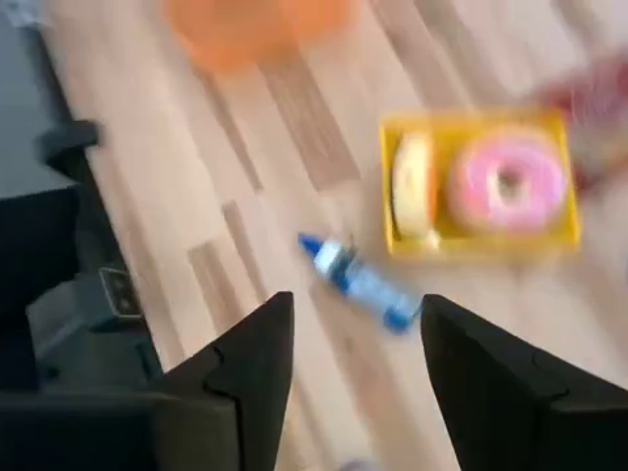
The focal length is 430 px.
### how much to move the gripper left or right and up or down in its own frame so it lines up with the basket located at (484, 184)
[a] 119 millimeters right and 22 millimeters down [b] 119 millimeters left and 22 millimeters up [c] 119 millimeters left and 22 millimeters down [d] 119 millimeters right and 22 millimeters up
a

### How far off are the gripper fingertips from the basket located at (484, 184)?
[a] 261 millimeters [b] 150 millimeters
a

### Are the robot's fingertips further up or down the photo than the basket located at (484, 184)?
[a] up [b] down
b

